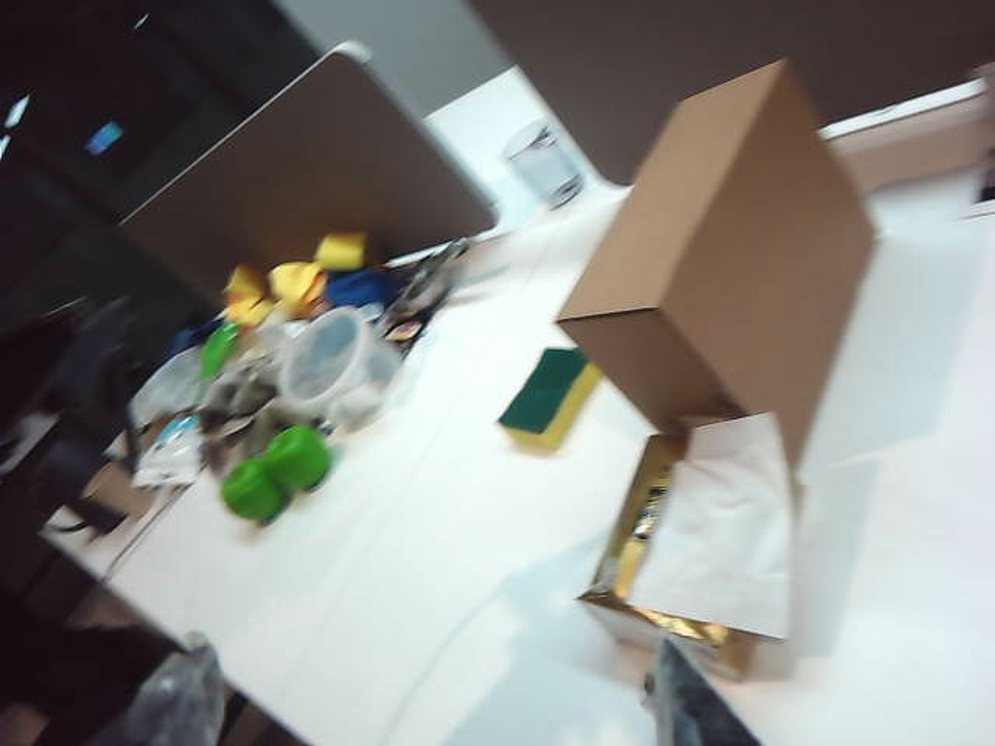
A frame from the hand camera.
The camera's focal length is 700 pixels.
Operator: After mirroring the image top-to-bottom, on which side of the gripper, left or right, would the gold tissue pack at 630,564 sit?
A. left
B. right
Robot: B.
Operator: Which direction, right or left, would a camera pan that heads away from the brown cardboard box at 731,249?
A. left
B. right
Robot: A.
